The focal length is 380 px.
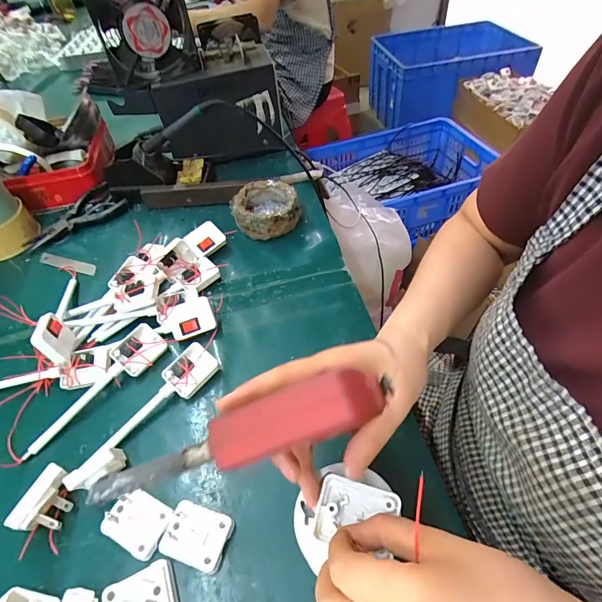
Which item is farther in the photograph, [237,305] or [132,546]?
[237,305]

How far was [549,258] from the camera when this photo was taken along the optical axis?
0.812ft

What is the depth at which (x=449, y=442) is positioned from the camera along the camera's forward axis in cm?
38.4

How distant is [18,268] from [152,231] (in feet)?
0.608

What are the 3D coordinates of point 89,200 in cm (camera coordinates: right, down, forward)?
(-32.7, -15.6, 58.6)

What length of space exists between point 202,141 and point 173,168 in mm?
59

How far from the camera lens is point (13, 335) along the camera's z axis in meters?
0.439

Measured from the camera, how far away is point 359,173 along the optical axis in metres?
1.299

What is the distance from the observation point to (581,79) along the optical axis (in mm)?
230

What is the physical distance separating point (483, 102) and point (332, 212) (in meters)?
1.248

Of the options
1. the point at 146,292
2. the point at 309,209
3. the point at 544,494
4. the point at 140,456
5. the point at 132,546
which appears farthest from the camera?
the point at 309,209

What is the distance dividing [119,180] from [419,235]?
89.8cm

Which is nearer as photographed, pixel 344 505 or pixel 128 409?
pixel 344 505

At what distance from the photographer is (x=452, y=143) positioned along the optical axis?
1394 mm

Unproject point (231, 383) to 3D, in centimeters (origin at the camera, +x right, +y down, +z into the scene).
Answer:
(-6.9, 8.3, 38.0)

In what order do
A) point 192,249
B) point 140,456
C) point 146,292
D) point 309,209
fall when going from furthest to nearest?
point 309,209, point 192,249, point 146,292, point 140,456

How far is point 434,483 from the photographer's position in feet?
1.270

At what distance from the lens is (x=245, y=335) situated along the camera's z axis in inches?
16.47

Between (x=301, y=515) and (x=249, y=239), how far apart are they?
0.357 meters

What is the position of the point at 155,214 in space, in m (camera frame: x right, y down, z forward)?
(-0.211, -0.125, 0.550)

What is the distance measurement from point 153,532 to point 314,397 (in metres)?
0.209

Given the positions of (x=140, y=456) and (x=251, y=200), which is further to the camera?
(x=251, y=200)

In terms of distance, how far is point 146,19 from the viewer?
484 millimetres
